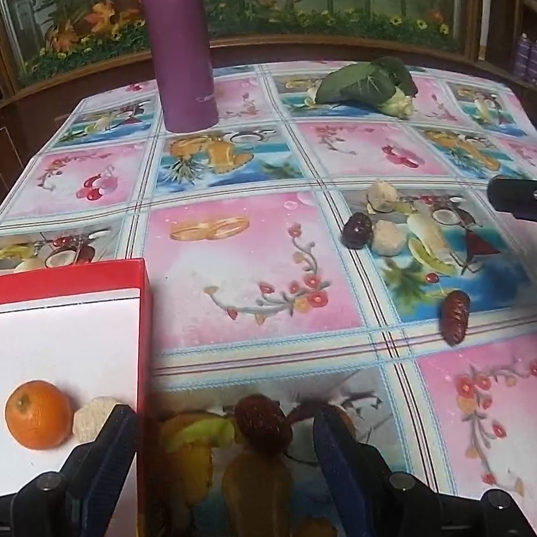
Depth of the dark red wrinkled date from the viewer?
14.3 centimeters.
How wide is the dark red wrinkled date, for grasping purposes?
2.0 centimeters.
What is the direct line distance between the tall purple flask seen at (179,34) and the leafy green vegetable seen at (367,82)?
23.3 centimeters.
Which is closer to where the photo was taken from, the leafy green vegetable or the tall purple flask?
The tall purple flask.
